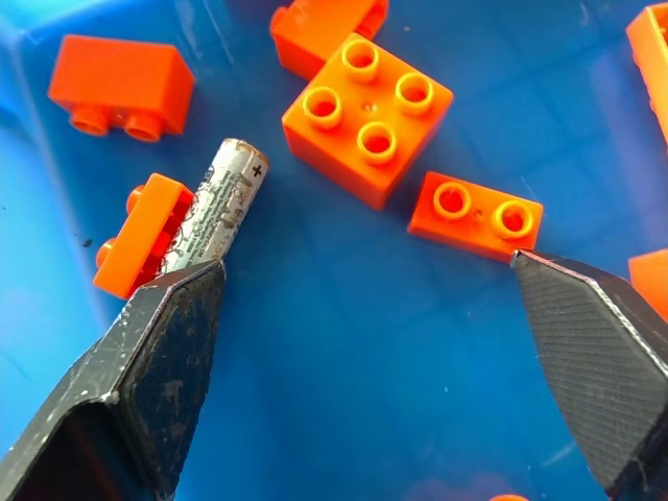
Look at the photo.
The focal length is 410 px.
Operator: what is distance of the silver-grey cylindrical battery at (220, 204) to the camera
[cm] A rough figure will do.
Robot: It's 11 centimetres away.
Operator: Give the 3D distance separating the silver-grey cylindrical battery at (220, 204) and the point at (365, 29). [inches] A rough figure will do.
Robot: Approximately 3 inches.
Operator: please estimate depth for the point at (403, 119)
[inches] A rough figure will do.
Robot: Estimated at 4 inches.
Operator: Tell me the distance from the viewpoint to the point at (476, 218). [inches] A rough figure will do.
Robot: Somewhere near 4 inches.
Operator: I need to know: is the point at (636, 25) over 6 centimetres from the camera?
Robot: Yes.
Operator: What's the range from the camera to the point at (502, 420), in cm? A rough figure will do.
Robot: It's about 11 centimetres away.
